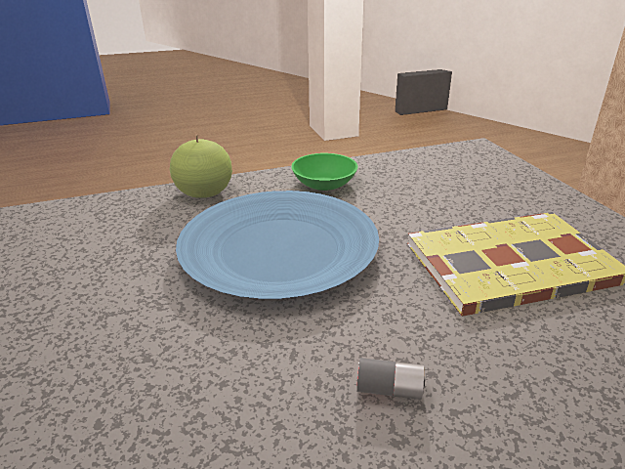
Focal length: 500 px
Question: What's the depth of the battery seen at (391, 378) in this frame? Roughly is fine.
Answer: 374 mm.

Question: From the viewpoint of this shot, is the plate seen at (277, 244) under 1000 mm away? Reply YES or NO.
Answer: YES.

Question: What's the z-distance of the point at (439, 251) from the camera? Roughly is fine.
Answer: 534 mm.

